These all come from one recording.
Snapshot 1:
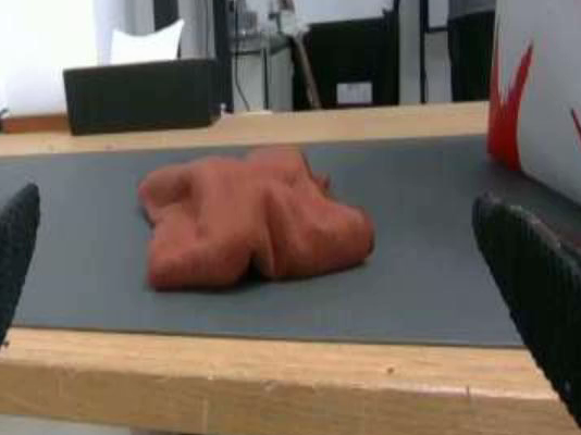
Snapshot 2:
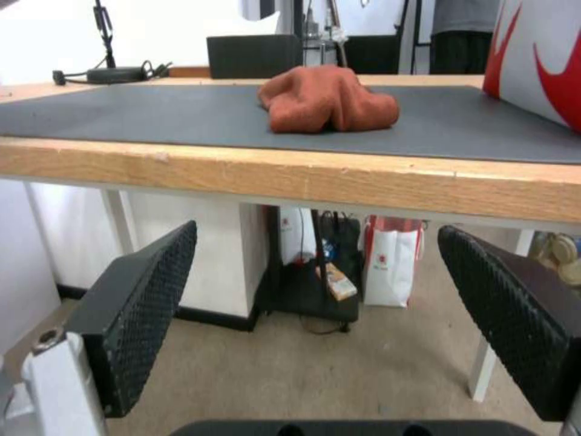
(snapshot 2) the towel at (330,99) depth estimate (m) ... 0.268
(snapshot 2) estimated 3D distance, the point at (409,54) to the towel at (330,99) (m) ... 2.444
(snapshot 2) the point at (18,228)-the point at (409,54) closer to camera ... point at (18,228)
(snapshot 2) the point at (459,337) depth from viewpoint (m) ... 1.115
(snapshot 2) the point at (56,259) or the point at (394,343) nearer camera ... point at (394,343)
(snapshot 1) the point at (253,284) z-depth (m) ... 0.292
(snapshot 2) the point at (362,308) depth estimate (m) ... 1.254
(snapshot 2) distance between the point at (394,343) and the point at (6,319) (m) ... 1.468
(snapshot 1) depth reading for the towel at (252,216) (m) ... 0.286
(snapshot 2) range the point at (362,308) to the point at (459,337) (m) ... 0.373
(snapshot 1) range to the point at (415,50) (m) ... 2.581
